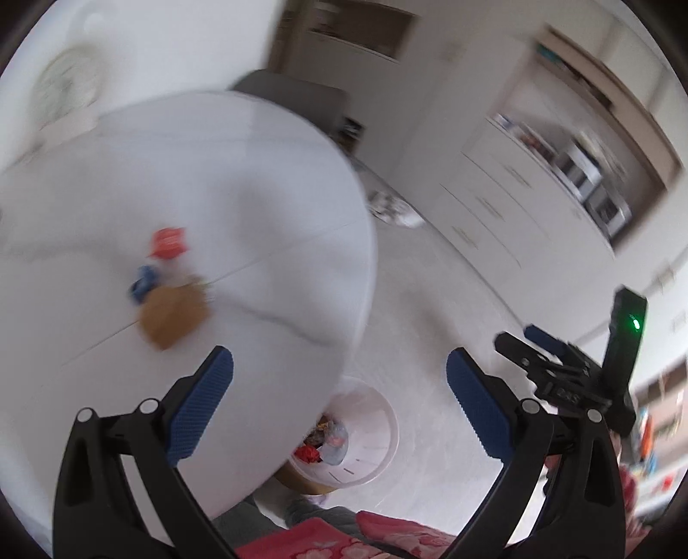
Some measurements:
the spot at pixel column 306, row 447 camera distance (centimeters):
56
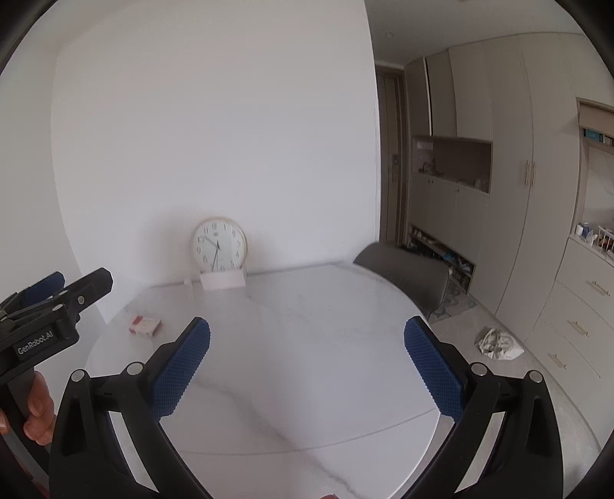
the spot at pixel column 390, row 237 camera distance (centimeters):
302
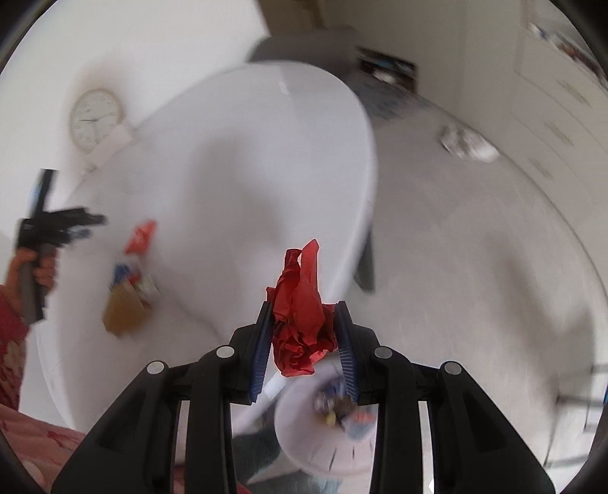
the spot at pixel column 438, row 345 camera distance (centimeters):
76
